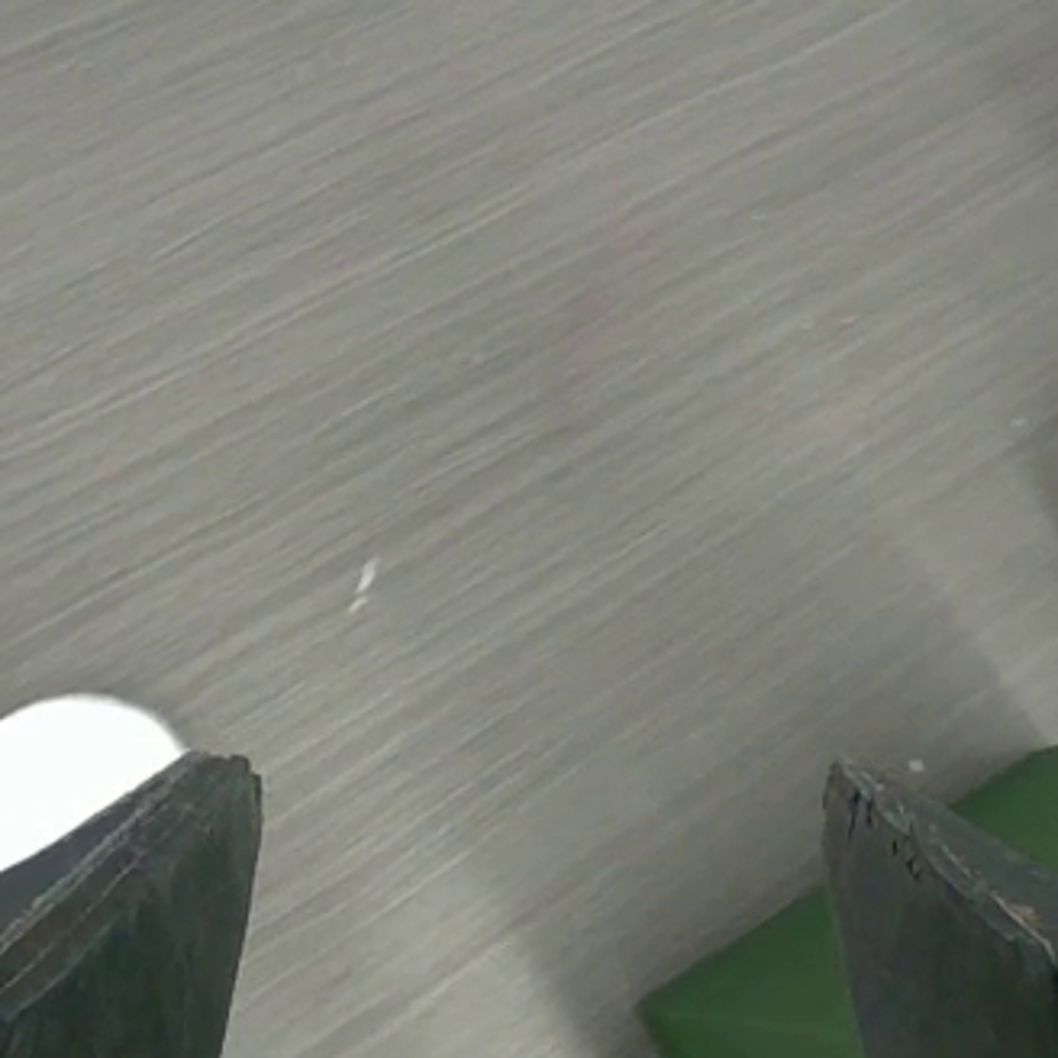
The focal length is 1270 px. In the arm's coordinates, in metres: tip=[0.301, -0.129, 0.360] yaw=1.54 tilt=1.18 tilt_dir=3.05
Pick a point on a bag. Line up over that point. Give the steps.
Bag: pixel (769, 1043)
Where the gripper would land: (401, 942)
Offset right in the image ≈ 0.098 m
Offset up in the image ≈ -0.034 m
Image right, in the arm's axes = (cos(yaw), sin(yaw)) = (cos(1.54), sin(1.54)) = (0.031, 1.000)
Image up, in the arm's axes = (-sin(yaw), cos(yaw)) = (-1.000, 0.031)
Move = offset right × image right + offset up × image up = 0.098 × (0.031, 1.000) + (-0.034) × (-1.000, 0.031) = (0.037, 0.097) m
Goal = tip + move = (0.301, -0.129) + (0.037, 0.097) = (0.338, -0.032) m
Distance to move = √(0.037² + 0.097²) = 0.104 m
Lined up already (within 0.02 m)? 0.104 ≥ 0.02, so no
